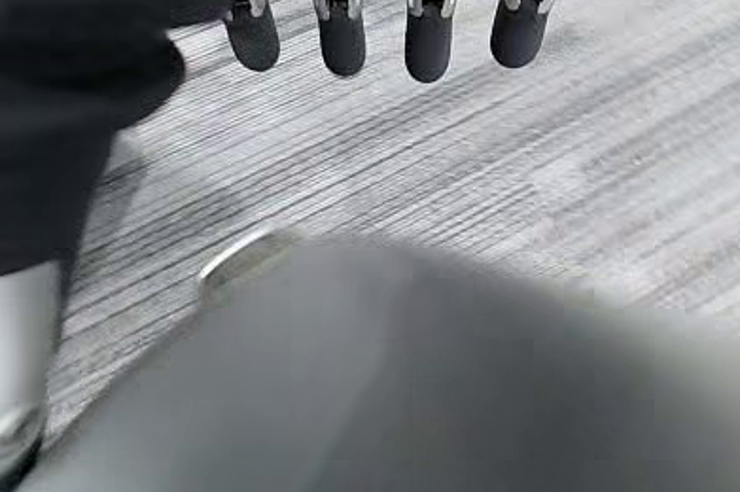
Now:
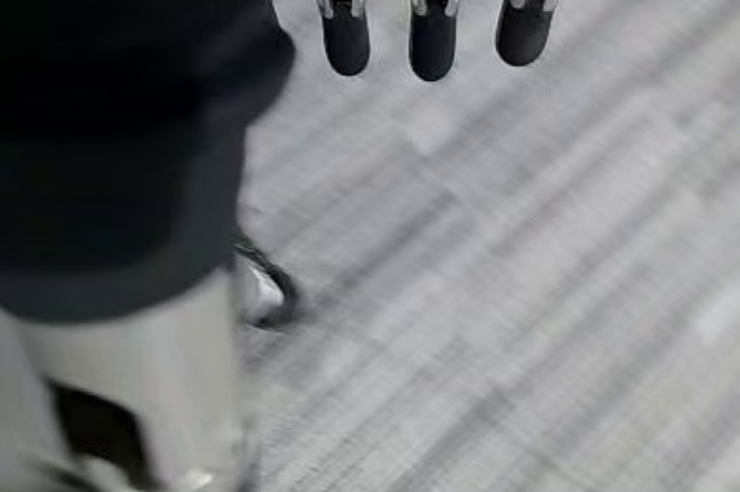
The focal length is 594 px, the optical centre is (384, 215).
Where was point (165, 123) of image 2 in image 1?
on the gripper
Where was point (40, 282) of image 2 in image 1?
on the gripper
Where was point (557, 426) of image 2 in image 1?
out of view
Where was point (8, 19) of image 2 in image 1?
on the gripper
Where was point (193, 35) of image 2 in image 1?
on the gripper
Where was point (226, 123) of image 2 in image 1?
on the gripper
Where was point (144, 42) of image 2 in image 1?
on the gripper
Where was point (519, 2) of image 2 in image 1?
on the gripper
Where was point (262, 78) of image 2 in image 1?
on the gripper
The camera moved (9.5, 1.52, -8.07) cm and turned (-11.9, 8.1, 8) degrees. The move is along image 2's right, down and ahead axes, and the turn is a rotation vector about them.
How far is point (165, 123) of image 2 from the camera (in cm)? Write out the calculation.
In image 1: it moves with the camera, so can't triangulate
Depth ≈ 6.0 cm
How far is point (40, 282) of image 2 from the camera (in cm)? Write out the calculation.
In image 1: it moves with the camera, so can't triangulate
Depth ≈ 7.3 cm
